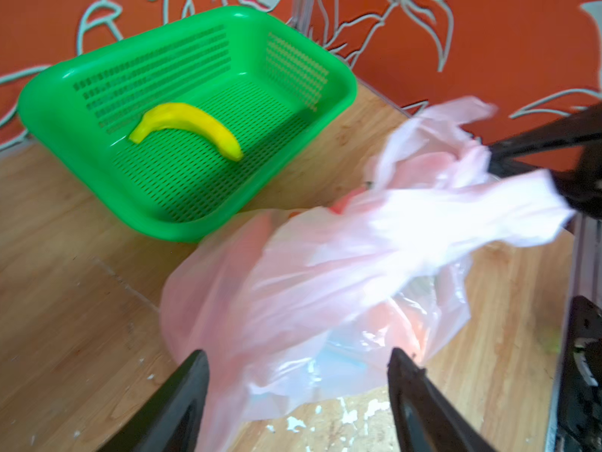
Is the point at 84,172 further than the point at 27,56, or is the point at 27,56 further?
the point at 27,56

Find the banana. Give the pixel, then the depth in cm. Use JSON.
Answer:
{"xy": [187, 121], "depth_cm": 36.7}

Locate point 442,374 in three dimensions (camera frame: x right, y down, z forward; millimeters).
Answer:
(171, 168, 316)

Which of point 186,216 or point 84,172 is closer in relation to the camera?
point 84,172

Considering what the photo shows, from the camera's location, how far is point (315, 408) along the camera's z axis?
0.884 ft

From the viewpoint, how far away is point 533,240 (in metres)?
0.115

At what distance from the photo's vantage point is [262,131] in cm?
42.6

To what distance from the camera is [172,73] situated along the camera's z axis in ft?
1.232

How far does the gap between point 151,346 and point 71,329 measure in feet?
0.261

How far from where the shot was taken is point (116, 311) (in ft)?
0.879

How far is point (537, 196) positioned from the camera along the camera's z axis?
0.376ft

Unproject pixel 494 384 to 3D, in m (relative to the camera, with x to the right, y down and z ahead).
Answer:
(0.240, 0.183, 0.325)

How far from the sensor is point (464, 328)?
349mm

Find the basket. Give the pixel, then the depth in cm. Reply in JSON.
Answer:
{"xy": [31, 118], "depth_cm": 24.3}

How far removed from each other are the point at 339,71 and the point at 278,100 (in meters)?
0.128

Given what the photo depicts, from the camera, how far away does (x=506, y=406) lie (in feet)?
1.036

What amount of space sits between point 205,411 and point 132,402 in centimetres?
11.6

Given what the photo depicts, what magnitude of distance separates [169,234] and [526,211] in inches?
9.51

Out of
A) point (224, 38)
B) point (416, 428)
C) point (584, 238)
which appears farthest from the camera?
point (584, 238)
